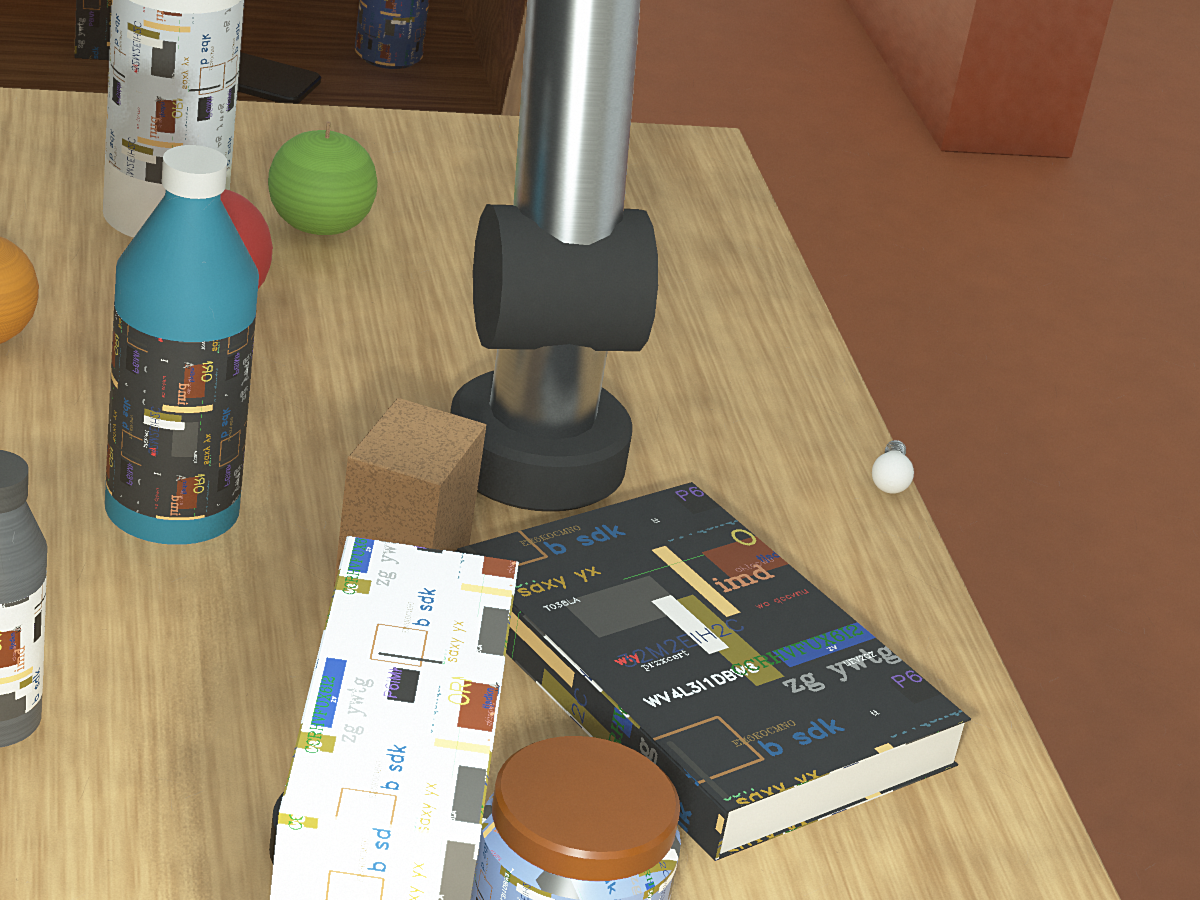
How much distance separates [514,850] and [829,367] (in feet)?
2.005

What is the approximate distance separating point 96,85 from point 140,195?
858 mm

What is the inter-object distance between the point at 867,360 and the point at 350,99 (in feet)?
3.769

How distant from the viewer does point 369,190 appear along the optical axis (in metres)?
1.551

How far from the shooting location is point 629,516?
1.304 m

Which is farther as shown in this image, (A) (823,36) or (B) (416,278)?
(A) (823,36)

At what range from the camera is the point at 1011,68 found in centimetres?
388.6

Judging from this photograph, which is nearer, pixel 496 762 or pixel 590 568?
pixel 496 762

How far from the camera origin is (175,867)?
1079 mm

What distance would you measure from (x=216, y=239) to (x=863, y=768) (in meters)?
0.392

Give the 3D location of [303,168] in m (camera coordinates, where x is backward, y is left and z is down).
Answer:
(-1.533, 0.179, -0.170)

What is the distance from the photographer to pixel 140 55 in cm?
147.3

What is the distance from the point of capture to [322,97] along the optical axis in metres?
2.384

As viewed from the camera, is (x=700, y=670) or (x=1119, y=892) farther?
(x=1119, y=892)

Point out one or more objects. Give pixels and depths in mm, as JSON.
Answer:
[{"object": "box", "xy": [413, 479], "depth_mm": 1217}, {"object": "jar", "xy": [578, 825], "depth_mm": 972}]

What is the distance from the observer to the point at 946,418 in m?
3.255

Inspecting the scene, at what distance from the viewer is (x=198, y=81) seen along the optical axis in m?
1.483

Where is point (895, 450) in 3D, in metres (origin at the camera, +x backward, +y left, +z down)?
(-1.420, -0.165, 0.000)
